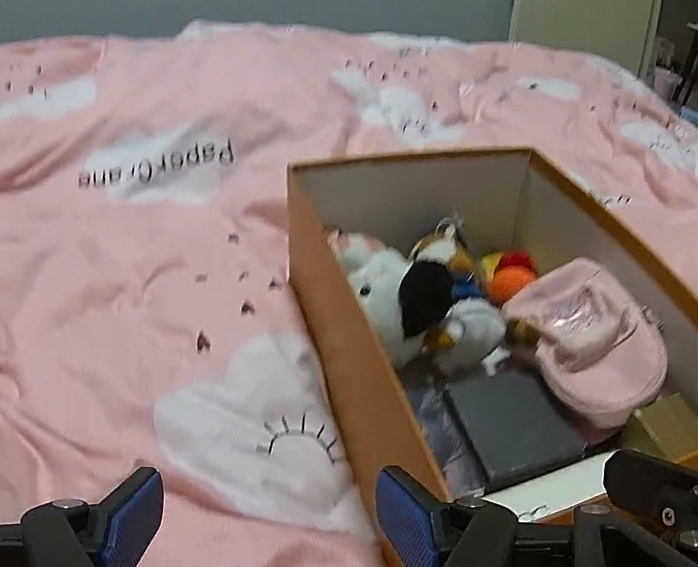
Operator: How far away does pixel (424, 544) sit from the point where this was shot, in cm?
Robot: 10.3 centimeters
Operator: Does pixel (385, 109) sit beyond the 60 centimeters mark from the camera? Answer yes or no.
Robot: yes
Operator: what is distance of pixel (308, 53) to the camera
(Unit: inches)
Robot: 29.2 inches
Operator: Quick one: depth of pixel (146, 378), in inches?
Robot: 13.5 inches
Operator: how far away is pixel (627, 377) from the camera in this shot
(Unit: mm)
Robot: 326 millimeters
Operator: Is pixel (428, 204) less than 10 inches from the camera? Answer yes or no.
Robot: no
